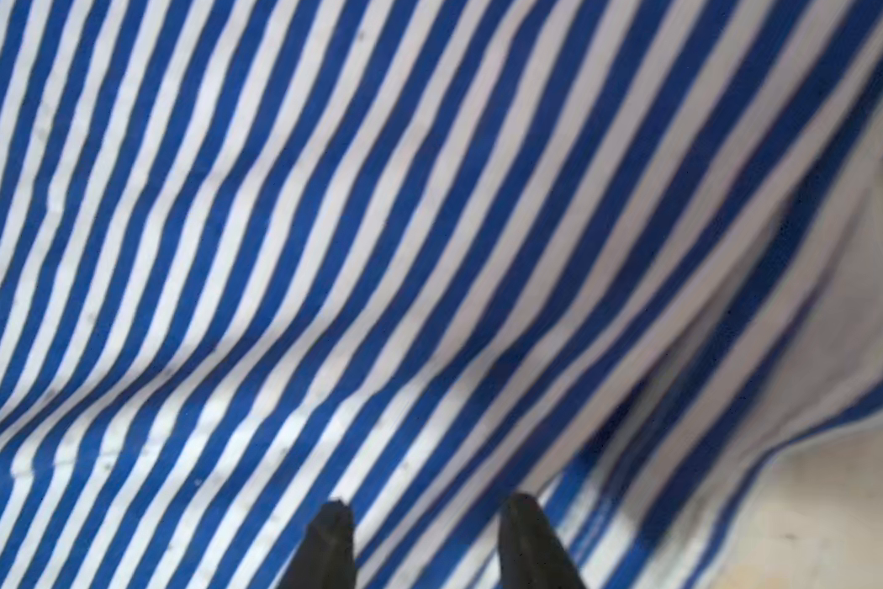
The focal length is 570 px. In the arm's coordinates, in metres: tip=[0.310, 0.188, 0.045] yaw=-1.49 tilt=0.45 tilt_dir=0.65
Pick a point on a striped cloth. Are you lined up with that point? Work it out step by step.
Striped cloth: pixel (244, 124)
Where the gripper would land: (452, 456)
Offset right in the picture ≈ -0.047 m
Offset up in the picture ≈ 0.067 m
Picture right, in the arm's axes = (cos(yaw), sin(yaw)) = (cos(-1.49), sin(-1.49)) = (0.081, -0.997)
Picture up, in the arm's axes = (-sin(yaw), cos(yaw)) = (0.997, 0.081)
Move = offset right × picture right + offset up × picture up = -0.047 × (0.081, -0.997) + 0.067 × (0.997, 0.081) = (0.063, 0.052) m
Goal = tip + move = (0.310, 0.188) + (0.063, 0.052) = (0.373, 0.240) m
Length of the move = √(0.063² + 0.052²) = 0.082 m
Lined up (within 0.02 m)? 0.082 ≥ 0.02, so no
